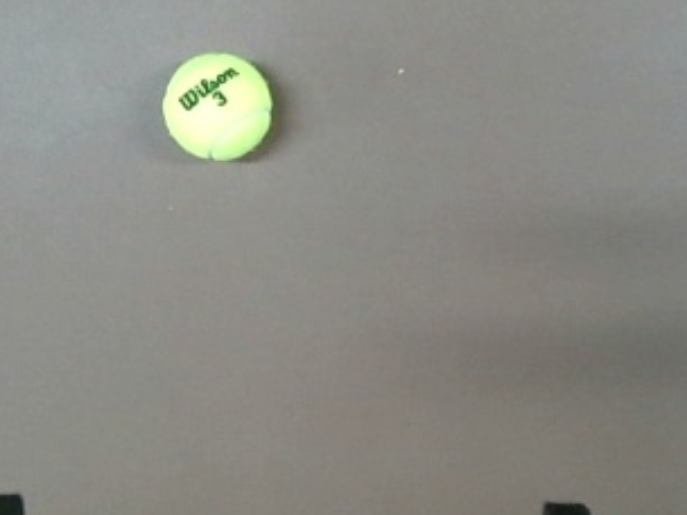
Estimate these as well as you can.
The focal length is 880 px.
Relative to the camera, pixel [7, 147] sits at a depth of 0.598 m.
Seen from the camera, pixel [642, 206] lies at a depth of 0.601 m.
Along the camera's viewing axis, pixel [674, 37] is 0.584 m out.
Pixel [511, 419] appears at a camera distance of 0.623 m.
